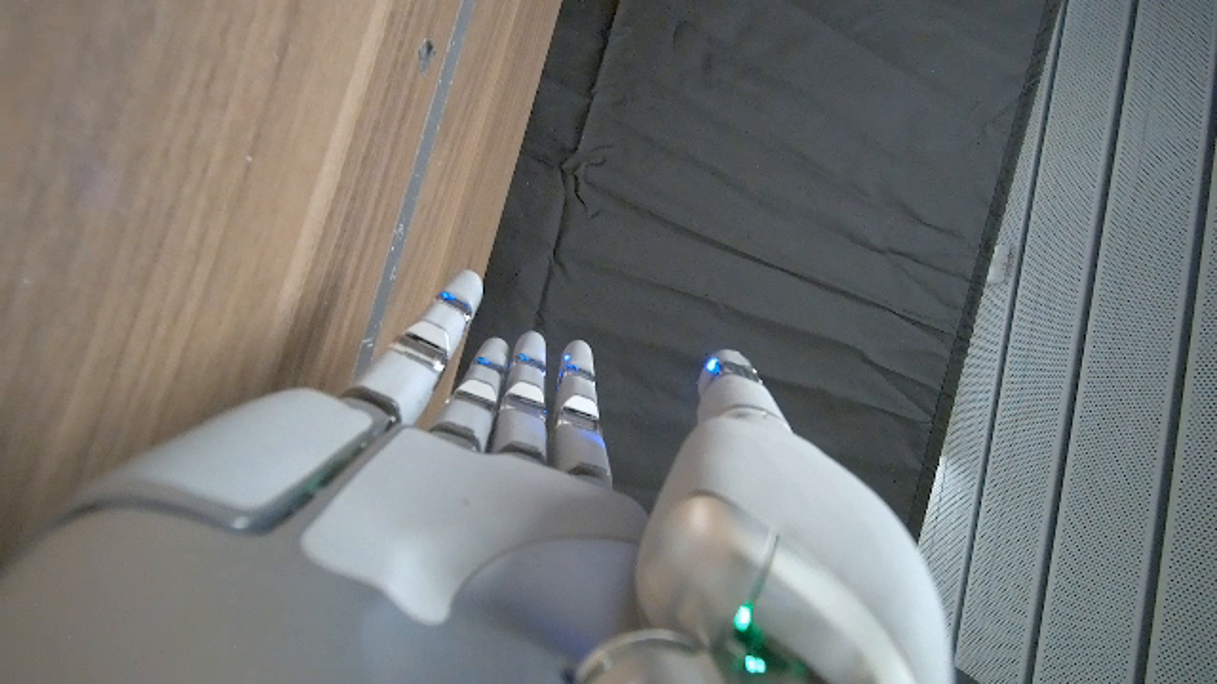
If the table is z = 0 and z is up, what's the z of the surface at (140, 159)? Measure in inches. about 0.0 inches
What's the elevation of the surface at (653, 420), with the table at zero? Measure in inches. about 11.2 inches
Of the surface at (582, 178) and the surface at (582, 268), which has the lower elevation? the surface at (582, 178)
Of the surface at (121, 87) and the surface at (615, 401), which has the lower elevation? the surface at (121, 87)
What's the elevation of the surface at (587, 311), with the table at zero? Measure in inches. about 5.4 inches
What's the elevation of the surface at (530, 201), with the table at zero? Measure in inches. about 0.7 inches
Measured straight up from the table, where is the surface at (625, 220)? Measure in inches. about 6.2 inches
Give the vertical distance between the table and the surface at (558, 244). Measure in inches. about 2.8 inches
